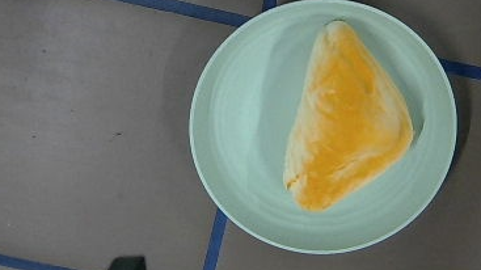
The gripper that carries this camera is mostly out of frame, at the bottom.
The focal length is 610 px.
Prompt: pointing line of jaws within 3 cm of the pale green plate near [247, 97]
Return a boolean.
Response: False

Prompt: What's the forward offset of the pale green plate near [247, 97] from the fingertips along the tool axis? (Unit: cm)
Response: ~29.6 cm.

